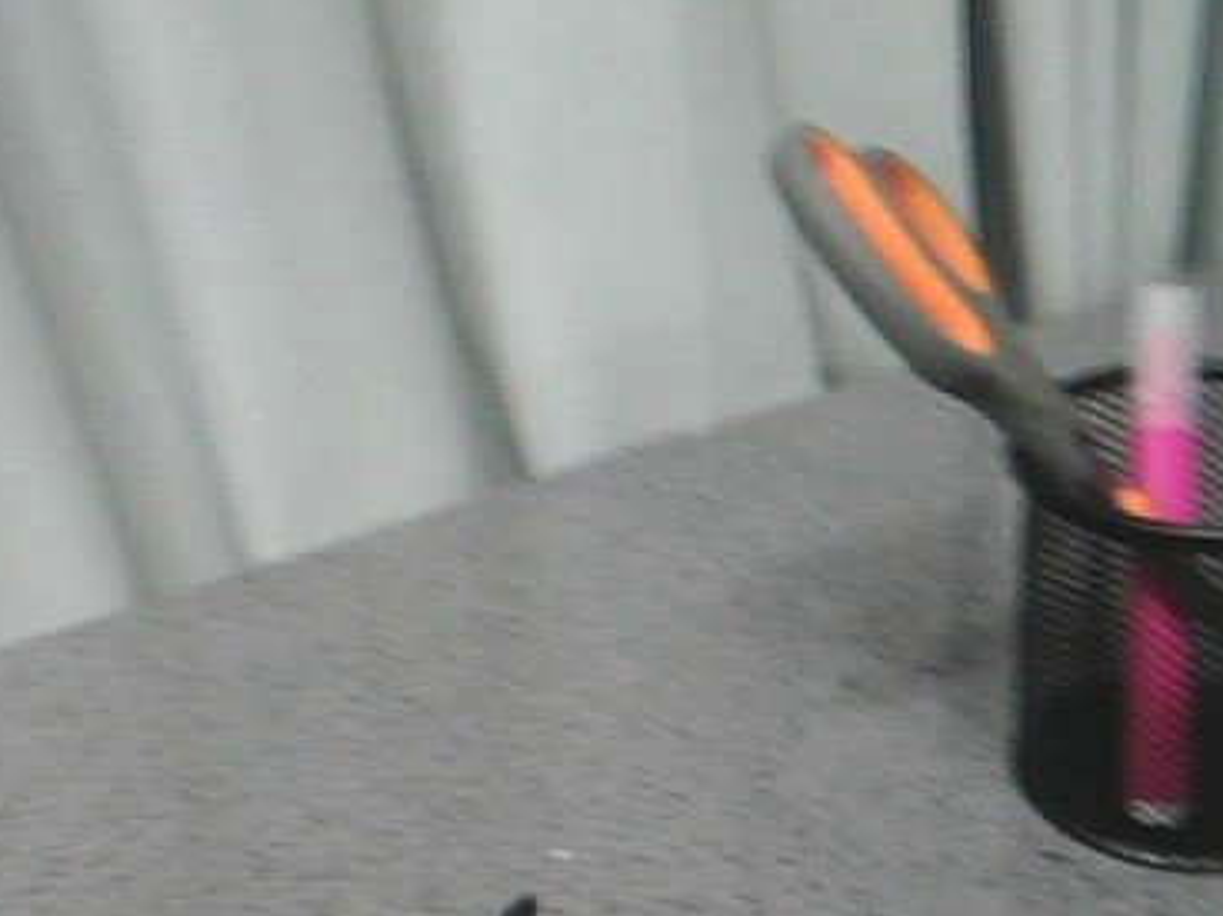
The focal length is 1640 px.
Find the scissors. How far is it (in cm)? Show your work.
Location: (874, 218)
Edges: (808, 128), (1093, 502)
Span in the image = sqrt((1093 - 808)**2 + (502 - 128)**2) = 470 px
Actual span ~ 10.6 cm
Distance = focal length * actual span / span in the image = 1640 * 10.6 / 470 = 37.0 cm
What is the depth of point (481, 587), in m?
0.556
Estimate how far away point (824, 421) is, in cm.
62.9
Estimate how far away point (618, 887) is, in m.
0.419
